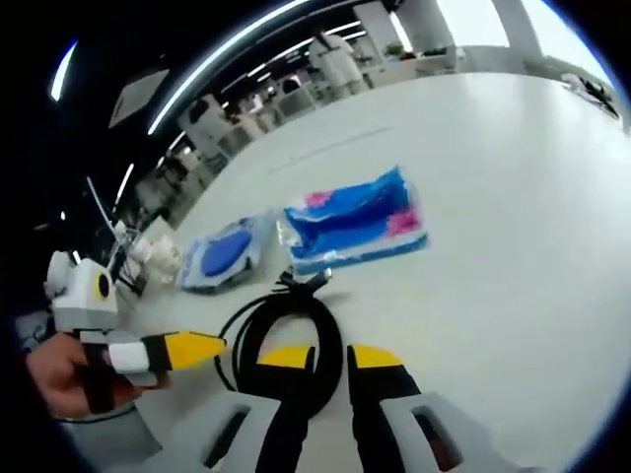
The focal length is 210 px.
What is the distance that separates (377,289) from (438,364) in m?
0.072

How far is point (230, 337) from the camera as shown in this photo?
0.599 ft

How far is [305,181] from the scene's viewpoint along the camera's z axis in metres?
0.323

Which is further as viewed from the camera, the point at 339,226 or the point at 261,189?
the point at 261,189

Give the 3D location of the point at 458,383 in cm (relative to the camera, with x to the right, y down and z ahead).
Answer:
(7.6, 7.9, 8.1)

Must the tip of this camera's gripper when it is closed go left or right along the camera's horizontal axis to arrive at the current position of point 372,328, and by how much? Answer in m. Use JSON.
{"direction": "right", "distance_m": 0.021}

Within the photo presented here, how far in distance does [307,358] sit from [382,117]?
468 mm

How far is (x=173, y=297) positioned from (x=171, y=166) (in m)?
4.419

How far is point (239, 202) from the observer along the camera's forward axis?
415 mm

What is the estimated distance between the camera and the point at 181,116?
282.1 cm

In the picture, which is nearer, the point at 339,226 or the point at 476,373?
the point at 476,373

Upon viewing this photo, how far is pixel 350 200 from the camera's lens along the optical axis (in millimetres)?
202

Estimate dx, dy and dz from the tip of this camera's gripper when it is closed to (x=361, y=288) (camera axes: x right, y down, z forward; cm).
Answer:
(1.6, -2.3, 2.9)

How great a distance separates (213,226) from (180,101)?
4.394m

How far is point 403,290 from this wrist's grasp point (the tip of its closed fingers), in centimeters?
5.2

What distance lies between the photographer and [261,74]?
7.873 feet

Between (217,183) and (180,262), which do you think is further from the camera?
(217,183)

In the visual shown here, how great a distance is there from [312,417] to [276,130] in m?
1.065

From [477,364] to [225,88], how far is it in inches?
161.18

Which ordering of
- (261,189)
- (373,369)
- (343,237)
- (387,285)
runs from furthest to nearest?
(261,189) > (343,237) > (387,285) > (373,369)

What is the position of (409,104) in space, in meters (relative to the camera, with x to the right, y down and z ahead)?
(0.203, -0.340, 0.389)

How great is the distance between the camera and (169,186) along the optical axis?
11.094 ft

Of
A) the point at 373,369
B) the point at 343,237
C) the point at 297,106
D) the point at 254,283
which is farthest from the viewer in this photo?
the point at 297,106

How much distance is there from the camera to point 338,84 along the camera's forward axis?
1.949 metres

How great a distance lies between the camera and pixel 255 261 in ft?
0.688

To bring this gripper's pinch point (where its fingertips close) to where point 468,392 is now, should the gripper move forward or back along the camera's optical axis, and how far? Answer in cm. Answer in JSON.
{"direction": "back", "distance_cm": 5.4}

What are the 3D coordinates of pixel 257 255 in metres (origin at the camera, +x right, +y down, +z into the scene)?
(-0.072, 0.011, 0.214)
